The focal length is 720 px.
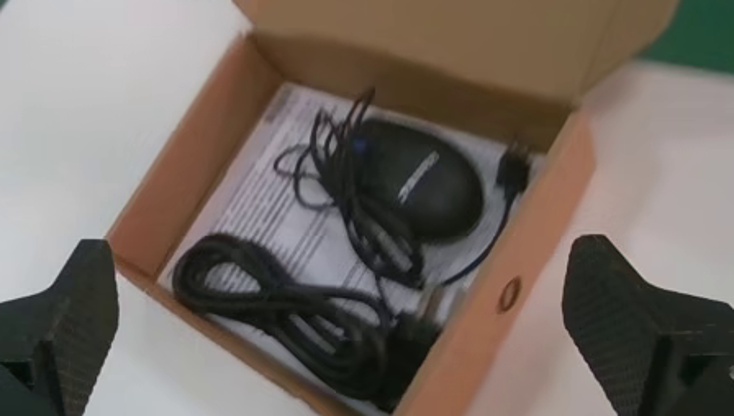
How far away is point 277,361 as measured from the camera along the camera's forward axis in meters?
0.389

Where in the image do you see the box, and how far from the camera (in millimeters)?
(521, 259), 326 millimeters

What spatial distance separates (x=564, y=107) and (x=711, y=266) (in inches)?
3.67

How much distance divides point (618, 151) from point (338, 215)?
0.497ft

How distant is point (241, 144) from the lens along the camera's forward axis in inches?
18.39

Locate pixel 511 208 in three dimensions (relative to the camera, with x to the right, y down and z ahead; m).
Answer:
(0.072, 0.001, 0.367)

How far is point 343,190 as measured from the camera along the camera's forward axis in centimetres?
37.8

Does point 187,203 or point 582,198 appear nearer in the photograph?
point 582,198

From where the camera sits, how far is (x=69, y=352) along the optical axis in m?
0.116

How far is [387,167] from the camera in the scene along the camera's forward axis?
0.371 m

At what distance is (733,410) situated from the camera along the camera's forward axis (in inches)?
3.73

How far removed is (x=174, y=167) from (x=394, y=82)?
14.6 cm

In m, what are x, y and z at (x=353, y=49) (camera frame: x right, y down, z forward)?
(-0.009, -0.086, 0.394)

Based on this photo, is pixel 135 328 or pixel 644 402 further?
pixel 135 328

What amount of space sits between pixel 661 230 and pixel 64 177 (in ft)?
1.375

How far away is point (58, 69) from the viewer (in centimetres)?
59.4

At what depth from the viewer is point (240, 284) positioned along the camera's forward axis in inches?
16.17

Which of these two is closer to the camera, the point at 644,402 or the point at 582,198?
the point at 644,402
